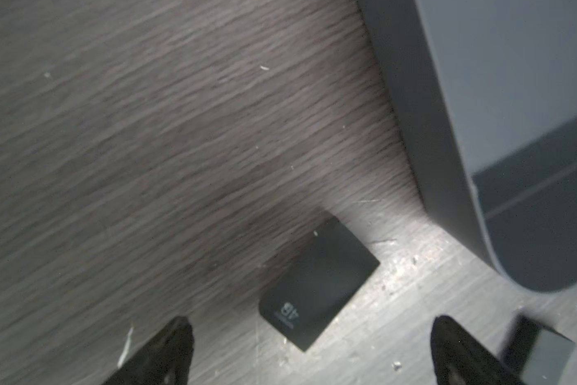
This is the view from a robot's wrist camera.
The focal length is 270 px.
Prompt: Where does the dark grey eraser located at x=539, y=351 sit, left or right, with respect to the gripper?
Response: right

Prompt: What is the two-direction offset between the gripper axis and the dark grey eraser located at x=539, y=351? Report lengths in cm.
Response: right by 11.1 / down by 4.1

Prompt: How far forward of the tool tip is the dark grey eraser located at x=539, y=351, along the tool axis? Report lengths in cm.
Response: 2.0

